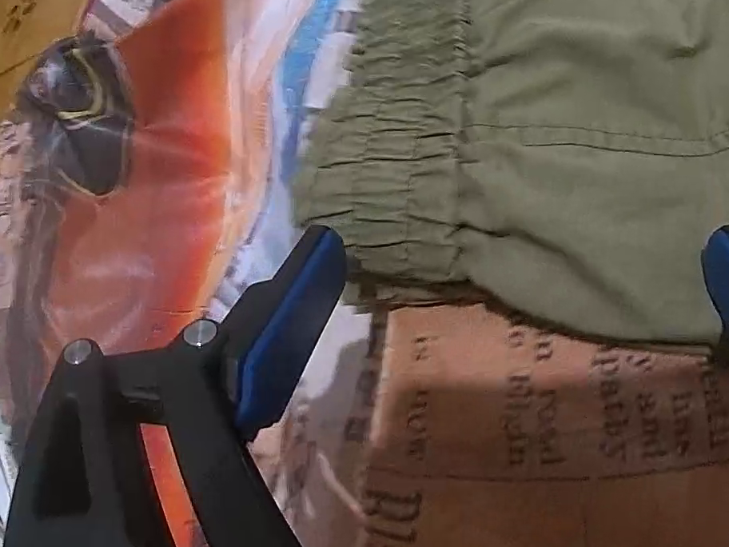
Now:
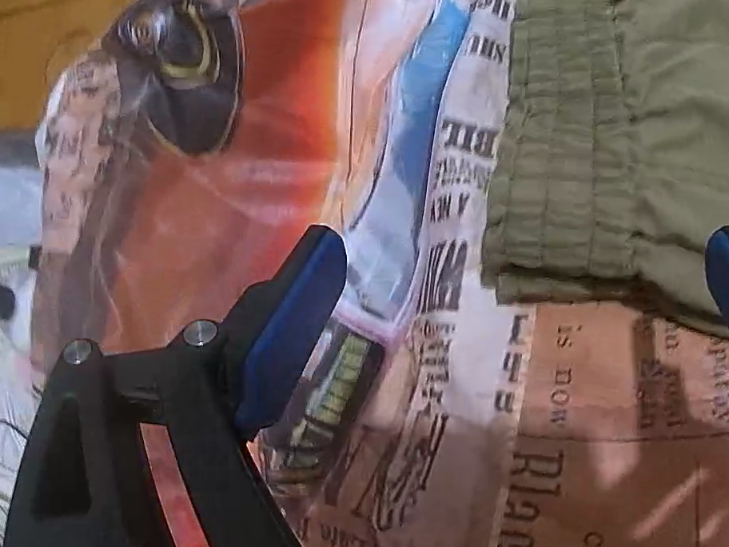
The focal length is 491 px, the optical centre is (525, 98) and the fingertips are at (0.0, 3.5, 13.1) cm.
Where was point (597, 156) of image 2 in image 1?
[423, 126]
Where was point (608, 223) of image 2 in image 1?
[423, 215]
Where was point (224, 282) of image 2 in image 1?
[138, 314]
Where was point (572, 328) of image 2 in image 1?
[430, 338]
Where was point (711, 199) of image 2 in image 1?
[578, 165]
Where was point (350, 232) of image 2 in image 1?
[246, 246]
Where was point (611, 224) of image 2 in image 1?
[427, 216]
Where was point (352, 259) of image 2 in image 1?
[245, 276]
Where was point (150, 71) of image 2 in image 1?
[54, 120]
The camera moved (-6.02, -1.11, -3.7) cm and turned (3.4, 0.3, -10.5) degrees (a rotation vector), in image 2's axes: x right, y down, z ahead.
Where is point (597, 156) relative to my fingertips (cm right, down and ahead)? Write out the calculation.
Same point in image 1: (423, 126)
Lens distortion: small
Corrected for the turn = (423, 126) rotated by (-3.4, -0.3, 10.5) degrees = (414, 136)
Parallax in x = 414 − 597 = -183 px
Pixels from centre = 414 − 525 = -111 px
Depth = (focal length × move right − pixels from centre × move ahead) ÷ parallax = (491 × (-6.02) − (-111) × (-3.7)) ÷ (-183) = (-2955.82 − 410.7) ÷ (-183) = -3366.52 ÷ (-183) = 18.4 cm
Right of the camera = (x − centre x) × depth ÷ focal length = (597 − 525) × 18.4 ÷ 491 = 2.7 cm
Down from the camera = (y − centre y) × depth ÷ focal length = (156 − 98) × 18.4 ÷ 491 = 2.2 cm
From the fingertips = (right, down, depth) − fingertips = (2.7, 2.2, 18.4) − (0.0, 3.5, 13.1) = (2.7, -1.3, 5.3) cm
Between the fingers? no
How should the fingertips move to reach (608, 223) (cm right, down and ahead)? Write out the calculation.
Same point in image 1: (423, 215)
Lens distortion: small
Corrected for the turn = (423, 215) rotated by (-3.4, -0.3, 10.5) degrees = (396, 225)
Parallax in x = 396 − 608 = -212 px
Pixels from centre = 396 − 525 = -129 px
Depth = (focal length × move right − pixels from centre × move ahead) ÷ parallax = (491 × (-6.02) − (-129) × (-3.7)) ÷ (-212) = (-2955.82 − 477.3) ÷ (-212) = -3433.12 ÷ (-212) = 16.2 cm
Right of the camera ≈ 2.8 cm
Down from the camera ≈ 4.3 cm
From the fingertips = (right, down, depth) − fingertips = (2.8, 4.3, 16.2) − (0.0, 3.5, 13.1) = (2.8, 0.8, 3.1) cm
Between the fingers? no
